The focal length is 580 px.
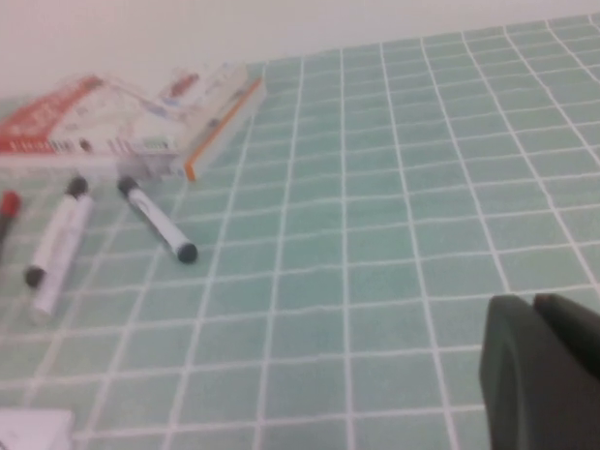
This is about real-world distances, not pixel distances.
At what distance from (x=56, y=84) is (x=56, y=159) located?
19.0cm

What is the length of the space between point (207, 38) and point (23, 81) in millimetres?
271

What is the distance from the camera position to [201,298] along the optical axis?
1.305 feet

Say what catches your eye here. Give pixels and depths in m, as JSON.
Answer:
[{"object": "pen", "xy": [159, 221], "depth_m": 0.472}]

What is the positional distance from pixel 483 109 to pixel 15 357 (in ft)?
1.445

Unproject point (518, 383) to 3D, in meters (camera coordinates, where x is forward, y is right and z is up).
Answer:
(0.087, 0.032, -0.024)

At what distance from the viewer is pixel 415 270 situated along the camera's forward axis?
38.2cm

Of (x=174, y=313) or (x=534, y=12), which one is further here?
(x=534, y=12)

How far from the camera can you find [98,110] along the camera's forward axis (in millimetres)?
638

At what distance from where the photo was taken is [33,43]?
780 millimetres

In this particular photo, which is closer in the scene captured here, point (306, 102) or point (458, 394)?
point (458, 394)

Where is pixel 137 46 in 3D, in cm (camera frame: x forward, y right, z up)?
(77.3, -21.3, 23.4)

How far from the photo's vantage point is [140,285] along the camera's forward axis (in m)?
0.423

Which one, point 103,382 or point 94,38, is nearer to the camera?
point 103,382

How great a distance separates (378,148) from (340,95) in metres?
0.140

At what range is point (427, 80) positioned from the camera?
63.1cm

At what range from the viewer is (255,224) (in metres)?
0.462

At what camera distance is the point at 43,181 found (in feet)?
1.966
